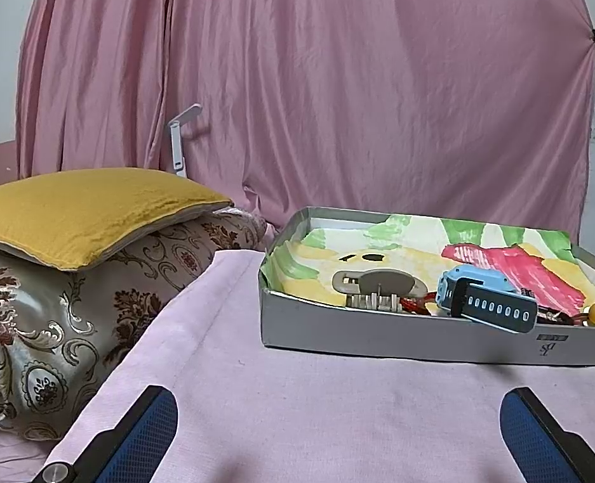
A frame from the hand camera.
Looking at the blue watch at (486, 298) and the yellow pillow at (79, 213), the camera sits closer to the blue watch.
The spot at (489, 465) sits 13.6 centimeters from the camera.
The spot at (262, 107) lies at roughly 132.8 centimeters from the camera.
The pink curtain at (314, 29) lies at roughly 121.1 centimeters from the camera.
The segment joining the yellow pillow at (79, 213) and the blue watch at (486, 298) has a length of 50.7 centimeters.
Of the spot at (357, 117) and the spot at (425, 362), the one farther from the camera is the spot at (357, 117).
